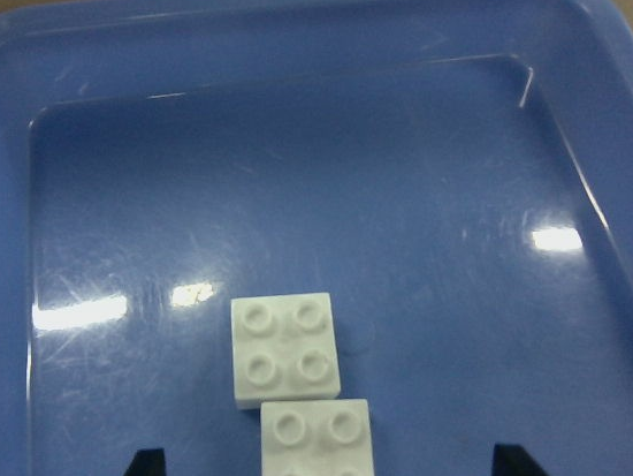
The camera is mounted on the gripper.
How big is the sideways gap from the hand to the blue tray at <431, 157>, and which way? About 4.7 cm to the right.
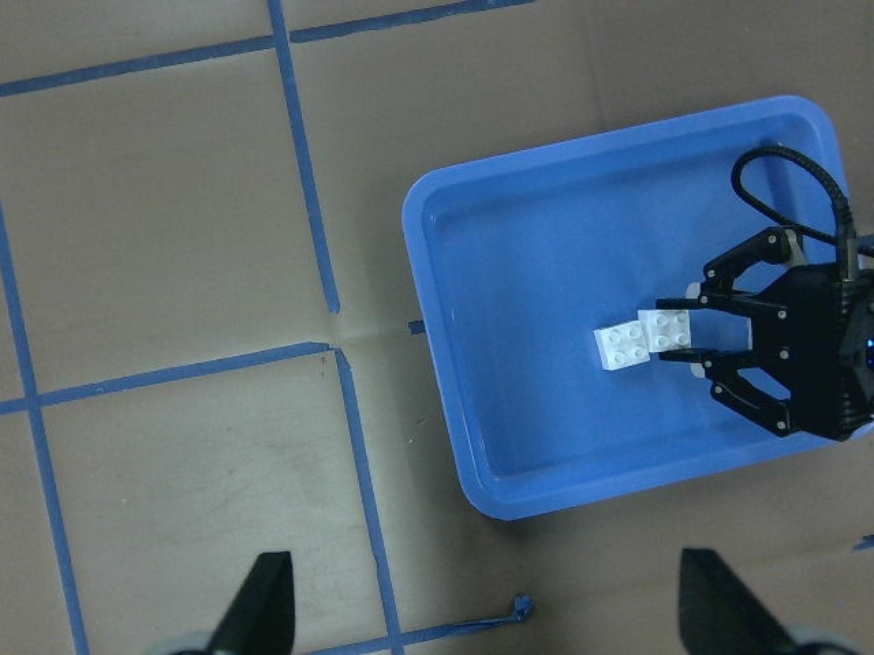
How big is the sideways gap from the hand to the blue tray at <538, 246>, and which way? About 6.5 cm to the right.
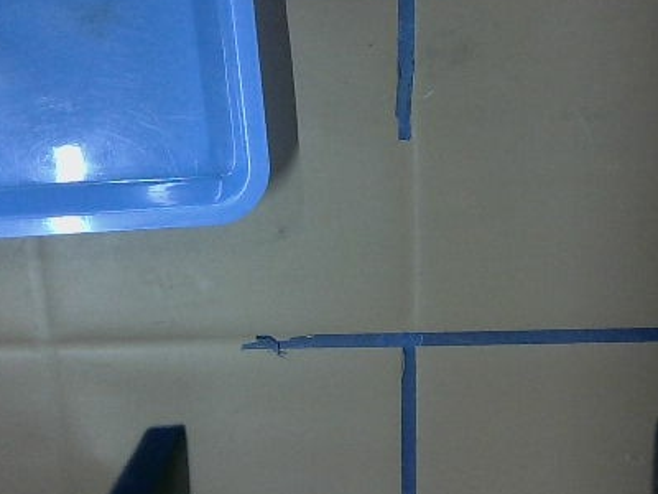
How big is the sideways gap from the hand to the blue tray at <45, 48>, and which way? About 20.7 cm to the left.
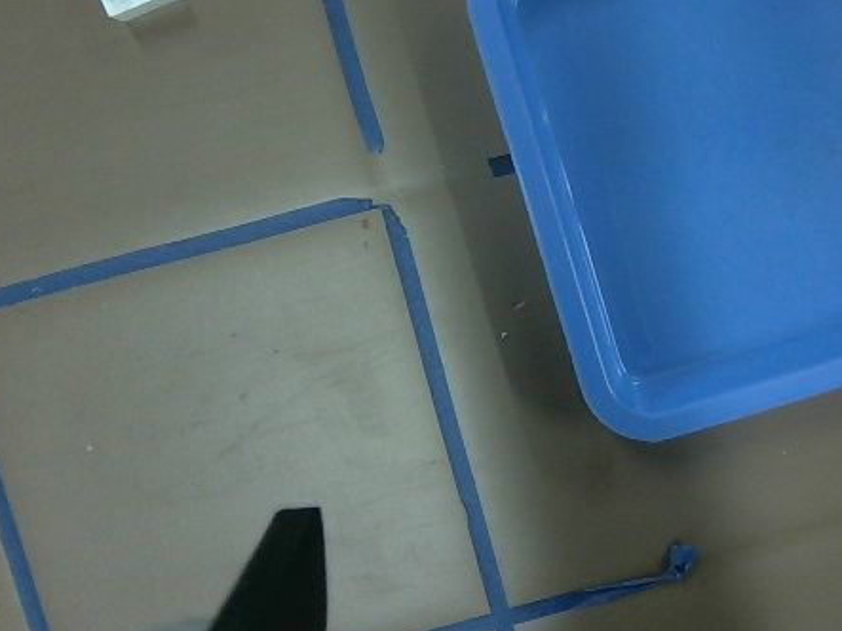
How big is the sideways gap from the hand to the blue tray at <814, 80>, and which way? About 13.4 cm to the right.
